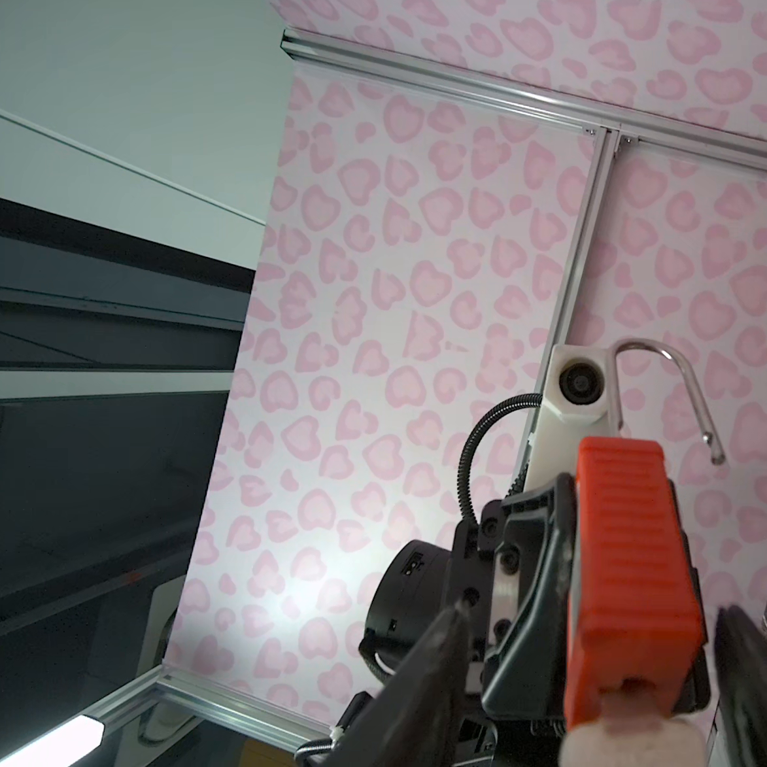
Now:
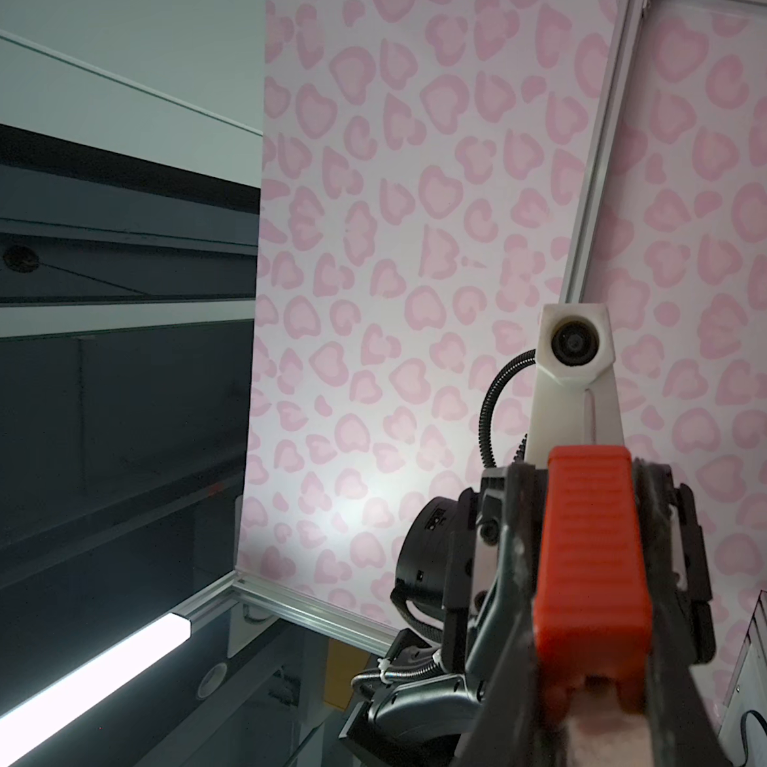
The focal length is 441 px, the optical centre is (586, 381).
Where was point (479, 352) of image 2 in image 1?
[455, 429]
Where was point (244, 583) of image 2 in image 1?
[171, 679]
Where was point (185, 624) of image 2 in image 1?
[98, 727]
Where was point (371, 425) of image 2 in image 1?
[338, 501]
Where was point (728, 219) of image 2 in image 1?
[686, 319]
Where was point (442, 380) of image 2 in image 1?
[416, 456]
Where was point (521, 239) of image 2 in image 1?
[502, 328]
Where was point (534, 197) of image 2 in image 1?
[516, 293]
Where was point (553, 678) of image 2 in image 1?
moved
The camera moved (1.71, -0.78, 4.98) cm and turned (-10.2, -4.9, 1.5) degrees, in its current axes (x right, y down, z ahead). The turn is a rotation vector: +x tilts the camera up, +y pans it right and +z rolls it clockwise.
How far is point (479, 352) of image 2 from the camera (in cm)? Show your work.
In image 1: (455, 429)
Lens distortion: small
Without the rotation = (455, 429) rotated by (10.2, 4.9, -1.5) degrees = (496, 353)
Shift in x = 496 - 479 = 17 px
Pixels from centre = 496 - 586 = -90 px
Depth = (focal length · move right - pixels from centre · move ahead) / shift = (441 · 1.71 - (-90) · 4.98) / 17 = (754.11 - (-448.2)) / 17 = 1202.31 / 17 = 70.7 cm
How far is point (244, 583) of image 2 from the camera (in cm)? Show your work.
In image 1: (171, 679)
Lens distortion: small, but non-square pixels can throw off triangulation
Estimated depth ≈ 83.6 cm
